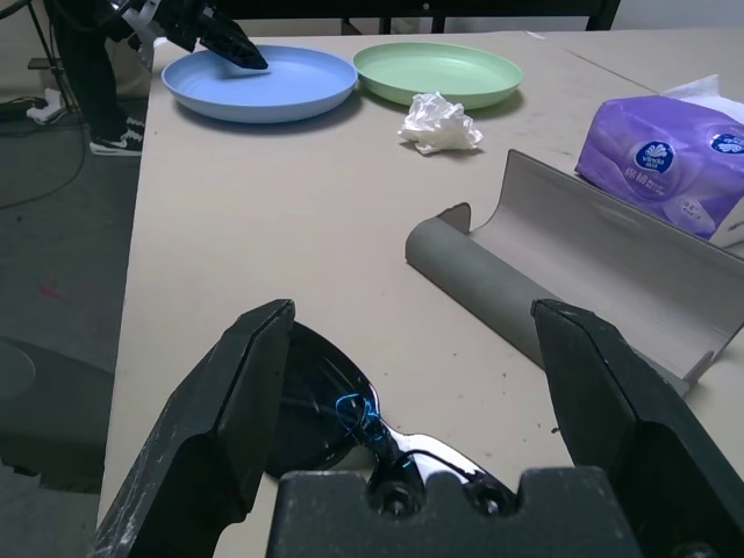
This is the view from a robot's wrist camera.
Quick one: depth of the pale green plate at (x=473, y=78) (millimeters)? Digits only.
543
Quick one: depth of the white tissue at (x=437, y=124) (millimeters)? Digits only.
381
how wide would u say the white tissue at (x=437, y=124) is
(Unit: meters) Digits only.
0.041
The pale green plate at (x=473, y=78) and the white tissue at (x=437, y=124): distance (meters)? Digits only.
0.207
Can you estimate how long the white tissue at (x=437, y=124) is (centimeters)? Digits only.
6.4
